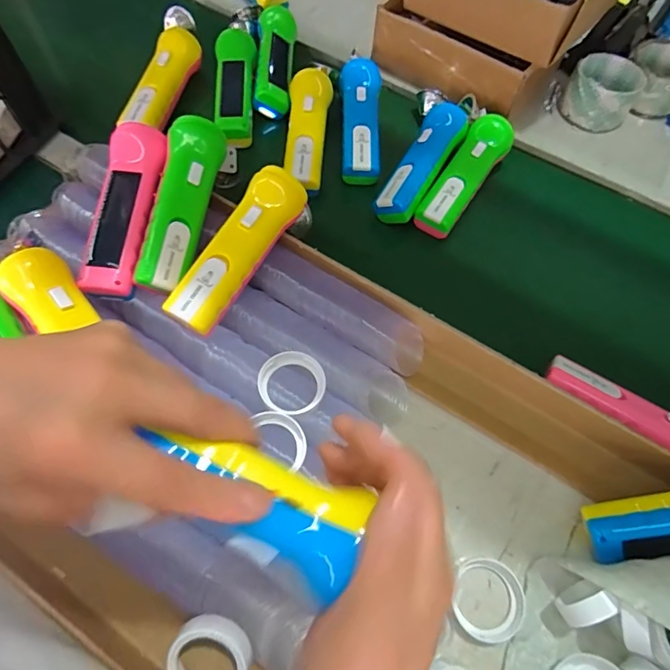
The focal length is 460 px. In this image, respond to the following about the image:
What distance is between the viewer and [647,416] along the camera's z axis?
0.383 metres

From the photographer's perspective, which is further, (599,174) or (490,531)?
(599,174)

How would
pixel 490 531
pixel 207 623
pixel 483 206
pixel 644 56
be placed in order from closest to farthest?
1. pixel 207 623
2. pixel 490 531
3. pixel 483 206
4. pixel 644 56

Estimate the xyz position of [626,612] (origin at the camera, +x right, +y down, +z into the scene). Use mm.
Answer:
(186, 177, 293)

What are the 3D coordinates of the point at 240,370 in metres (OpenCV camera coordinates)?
(-0.081, 0.031, 0.394)

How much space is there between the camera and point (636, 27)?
613mm

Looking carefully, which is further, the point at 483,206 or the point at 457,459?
the point at 483,206

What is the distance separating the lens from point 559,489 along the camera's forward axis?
384mm

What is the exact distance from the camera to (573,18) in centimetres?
47.5

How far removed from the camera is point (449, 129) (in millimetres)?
516

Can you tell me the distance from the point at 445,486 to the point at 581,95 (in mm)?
506

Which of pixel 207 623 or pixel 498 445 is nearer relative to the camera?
pixel 207 623

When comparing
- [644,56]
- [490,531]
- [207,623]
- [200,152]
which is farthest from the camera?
[644,56]

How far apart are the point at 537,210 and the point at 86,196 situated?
500mm

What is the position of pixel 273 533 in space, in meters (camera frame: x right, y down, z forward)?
(-0.027, 0.085, 0.198)

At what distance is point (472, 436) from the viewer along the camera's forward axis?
0.399 m

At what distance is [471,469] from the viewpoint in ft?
1.270

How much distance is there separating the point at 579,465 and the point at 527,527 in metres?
0.074

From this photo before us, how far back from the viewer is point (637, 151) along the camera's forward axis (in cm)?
58.0

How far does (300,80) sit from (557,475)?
50.8 centimetres

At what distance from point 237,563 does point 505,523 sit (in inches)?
8.31

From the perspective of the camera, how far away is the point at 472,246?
545 millimetres

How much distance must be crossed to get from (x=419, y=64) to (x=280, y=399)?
485 millimetres
